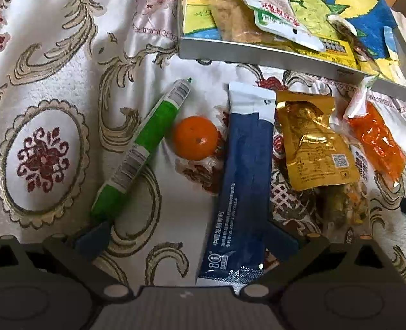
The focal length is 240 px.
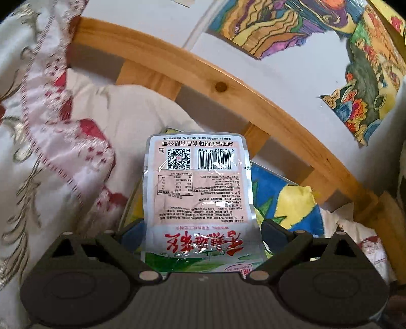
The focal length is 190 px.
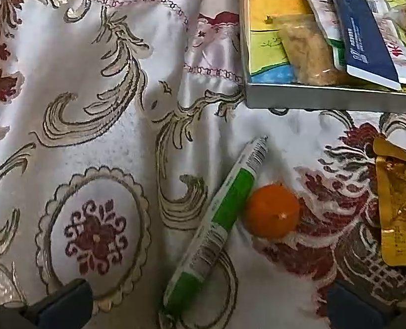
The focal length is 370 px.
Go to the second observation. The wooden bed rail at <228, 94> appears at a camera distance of 30.2 cm.
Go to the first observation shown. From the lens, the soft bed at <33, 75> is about 13.1 cm away.
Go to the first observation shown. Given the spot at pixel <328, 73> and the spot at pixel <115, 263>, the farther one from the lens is the spot at pixel <328, 73>.
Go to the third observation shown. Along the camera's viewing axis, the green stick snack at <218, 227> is 21.8 cm out.
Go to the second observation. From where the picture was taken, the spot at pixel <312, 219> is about 34.9 cm away.
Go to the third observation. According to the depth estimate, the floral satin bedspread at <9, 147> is 22.8 cm from the camera.
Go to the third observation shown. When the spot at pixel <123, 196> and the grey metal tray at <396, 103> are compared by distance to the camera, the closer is the spot at pixel <123, 196>.
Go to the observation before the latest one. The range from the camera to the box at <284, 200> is 37.2 cm.
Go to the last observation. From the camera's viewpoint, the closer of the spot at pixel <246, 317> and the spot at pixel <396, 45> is the spot at pixel <246, 317>.
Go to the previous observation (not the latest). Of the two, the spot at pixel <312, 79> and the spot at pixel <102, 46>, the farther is the spot at pixel <312, 79>.
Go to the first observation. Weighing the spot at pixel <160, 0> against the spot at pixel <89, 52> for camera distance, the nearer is the spot at pixel <89, 52>.
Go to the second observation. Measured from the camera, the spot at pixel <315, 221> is 34.1 cm away.
